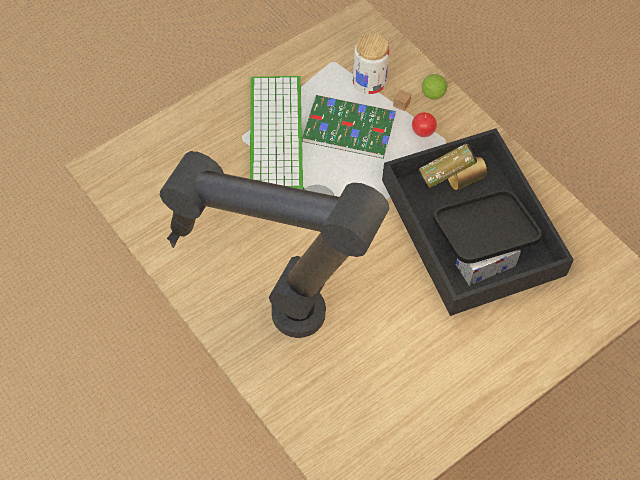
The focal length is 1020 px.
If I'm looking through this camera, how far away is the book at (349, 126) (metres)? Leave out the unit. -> 2.59
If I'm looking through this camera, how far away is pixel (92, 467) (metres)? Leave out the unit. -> 2.81
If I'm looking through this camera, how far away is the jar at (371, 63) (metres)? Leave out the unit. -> 2.55
